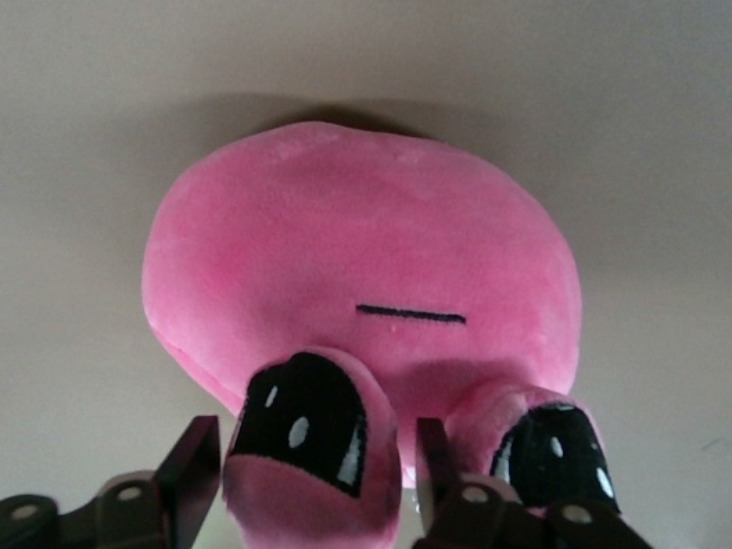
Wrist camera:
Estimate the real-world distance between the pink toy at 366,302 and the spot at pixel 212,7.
0.152 meters
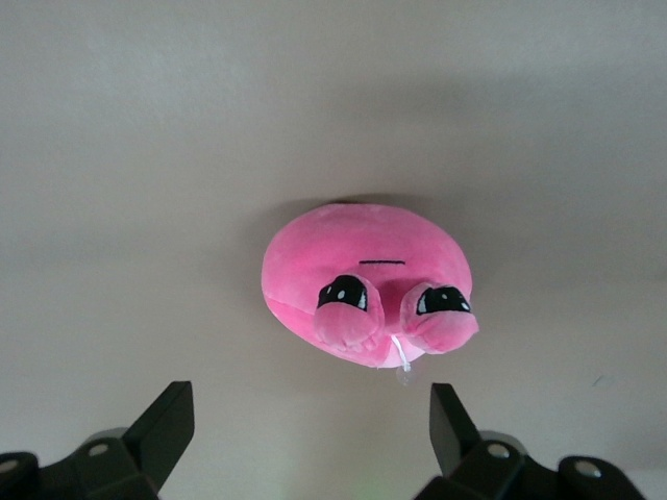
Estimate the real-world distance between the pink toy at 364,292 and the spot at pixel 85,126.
0.313 meters
